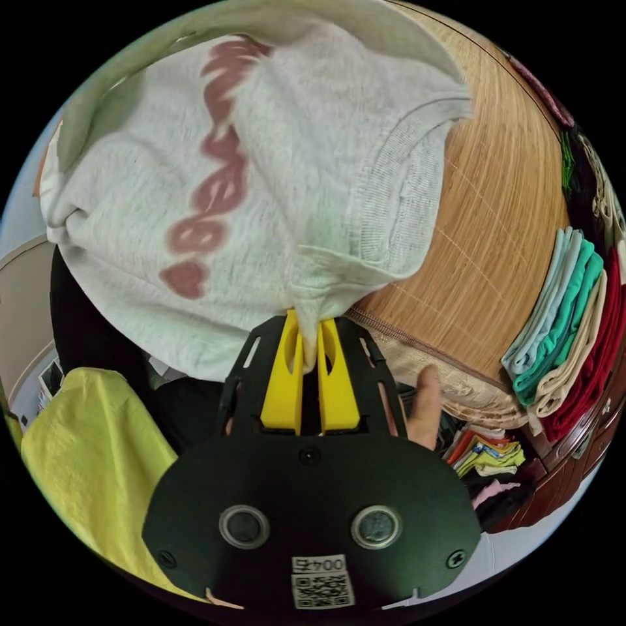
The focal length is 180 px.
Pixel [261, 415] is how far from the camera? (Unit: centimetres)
Close to 6.1 centimeters.
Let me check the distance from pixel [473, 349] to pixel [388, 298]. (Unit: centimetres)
Around 18.0 centimeters, point to point.
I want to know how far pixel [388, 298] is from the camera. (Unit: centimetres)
I'd say 17.0 centimeters.
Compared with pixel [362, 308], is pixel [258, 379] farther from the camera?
no
